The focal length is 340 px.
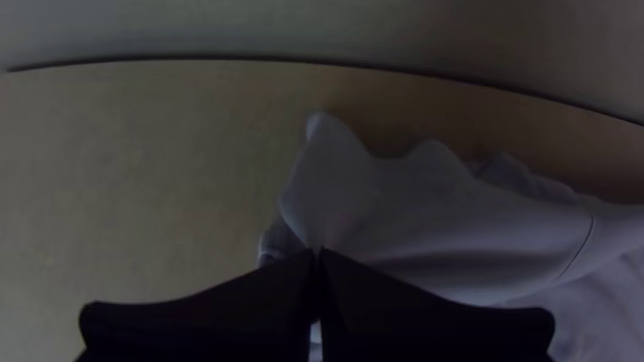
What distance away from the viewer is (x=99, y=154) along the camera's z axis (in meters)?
0.192

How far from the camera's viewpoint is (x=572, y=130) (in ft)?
0.883

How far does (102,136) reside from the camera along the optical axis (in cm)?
19.6

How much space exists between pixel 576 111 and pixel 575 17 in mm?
125

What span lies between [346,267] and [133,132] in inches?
7.27

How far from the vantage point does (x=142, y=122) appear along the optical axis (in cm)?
20.4

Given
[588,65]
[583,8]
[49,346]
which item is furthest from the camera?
[588,65]

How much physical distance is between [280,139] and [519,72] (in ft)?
0.744

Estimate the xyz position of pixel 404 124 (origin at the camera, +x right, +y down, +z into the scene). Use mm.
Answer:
(58, -40, 233)

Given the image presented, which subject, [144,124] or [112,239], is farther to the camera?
[144,124]

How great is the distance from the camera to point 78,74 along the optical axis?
209 millimetres

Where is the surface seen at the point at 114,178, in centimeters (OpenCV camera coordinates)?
(-13.2, 0.0, 18.9)

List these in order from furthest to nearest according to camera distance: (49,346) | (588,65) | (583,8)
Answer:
(588,65), (583,8), (49,346)

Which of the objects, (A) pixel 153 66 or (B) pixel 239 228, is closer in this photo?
(B) pixel 239 228

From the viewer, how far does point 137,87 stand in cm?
21.2

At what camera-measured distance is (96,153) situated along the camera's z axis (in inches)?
7.54

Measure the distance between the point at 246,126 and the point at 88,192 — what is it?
0.116 meters

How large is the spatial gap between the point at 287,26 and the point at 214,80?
0.065 meters

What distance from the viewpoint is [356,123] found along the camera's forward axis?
0.227 meters

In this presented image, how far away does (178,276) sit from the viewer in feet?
0.580

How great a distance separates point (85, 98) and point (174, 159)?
0.096m

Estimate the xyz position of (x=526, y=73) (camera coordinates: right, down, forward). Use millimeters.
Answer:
(191, -98, 265)

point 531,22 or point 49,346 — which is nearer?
point 49,346
